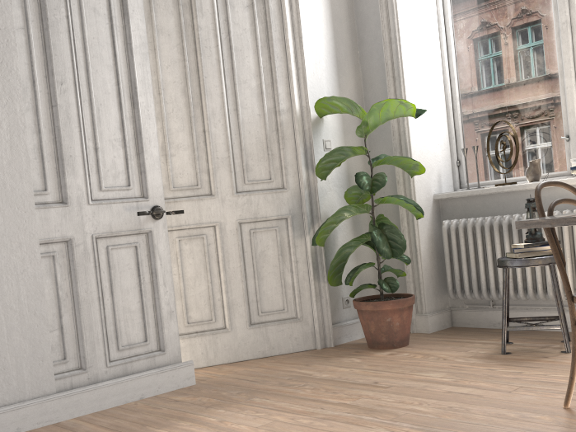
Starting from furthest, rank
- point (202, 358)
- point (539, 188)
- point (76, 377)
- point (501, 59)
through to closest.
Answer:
point (501, 59), point (202, 358), point (76, 377), point (539, 188)

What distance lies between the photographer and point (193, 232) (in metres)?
4.57

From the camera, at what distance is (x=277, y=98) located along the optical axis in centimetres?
479

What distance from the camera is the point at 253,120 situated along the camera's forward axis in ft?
15.6

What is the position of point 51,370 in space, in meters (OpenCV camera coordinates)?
(-1.16, 0.76, 3.50)

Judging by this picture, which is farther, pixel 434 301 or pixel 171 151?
pixel 434 301

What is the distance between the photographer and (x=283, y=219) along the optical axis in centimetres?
478

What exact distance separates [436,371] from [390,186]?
1.69 metres

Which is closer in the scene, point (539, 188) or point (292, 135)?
point (539, 188)

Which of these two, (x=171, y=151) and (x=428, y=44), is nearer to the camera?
(x=171, y=151)

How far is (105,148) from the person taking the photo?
12.7 feet

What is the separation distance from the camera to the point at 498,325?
195 inches

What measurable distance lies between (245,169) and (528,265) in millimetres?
1792

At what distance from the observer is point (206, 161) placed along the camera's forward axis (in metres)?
4.62

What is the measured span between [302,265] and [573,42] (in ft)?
7.17

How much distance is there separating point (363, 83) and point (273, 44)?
32.8 inches

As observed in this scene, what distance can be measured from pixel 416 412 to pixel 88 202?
6.32 ft

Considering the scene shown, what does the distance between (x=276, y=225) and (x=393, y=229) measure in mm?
753

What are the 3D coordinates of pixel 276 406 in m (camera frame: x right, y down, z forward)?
(-0.05, 0.90, 3.41)

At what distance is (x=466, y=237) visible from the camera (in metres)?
4.96

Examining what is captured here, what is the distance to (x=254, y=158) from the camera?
4.74 m

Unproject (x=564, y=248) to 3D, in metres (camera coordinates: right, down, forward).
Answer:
(1.66, 0.20, 4.54)

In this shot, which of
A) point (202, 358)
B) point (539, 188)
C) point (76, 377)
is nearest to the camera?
point (539, 188)
